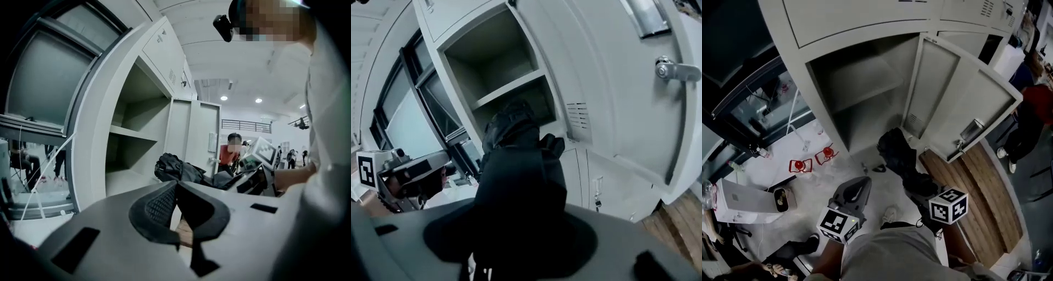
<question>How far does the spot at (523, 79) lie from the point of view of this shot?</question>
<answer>298 millimeters</answer>
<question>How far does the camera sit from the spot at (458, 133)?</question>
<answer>1129 millimeters</answer>
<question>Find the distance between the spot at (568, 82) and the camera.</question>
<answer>221 millimeters</answer>
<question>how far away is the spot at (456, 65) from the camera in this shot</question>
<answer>322 millimeters</answer>
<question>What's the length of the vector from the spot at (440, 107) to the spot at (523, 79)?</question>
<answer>1372 millimeters</answer>
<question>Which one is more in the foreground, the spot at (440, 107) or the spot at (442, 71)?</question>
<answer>The spot at (442, 71)</answer>
